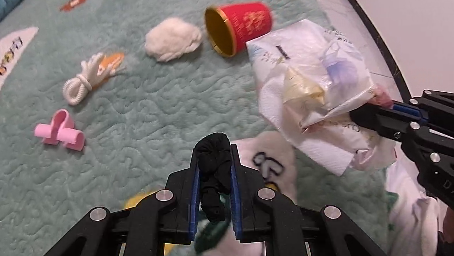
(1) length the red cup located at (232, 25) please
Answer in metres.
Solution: 0.092 metres
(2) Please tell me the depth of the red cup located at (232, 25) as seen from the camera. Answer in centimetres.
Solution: 25.2 centimetres
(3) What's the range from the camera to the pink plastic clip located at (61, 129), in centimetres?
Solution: 20.6 centimetres
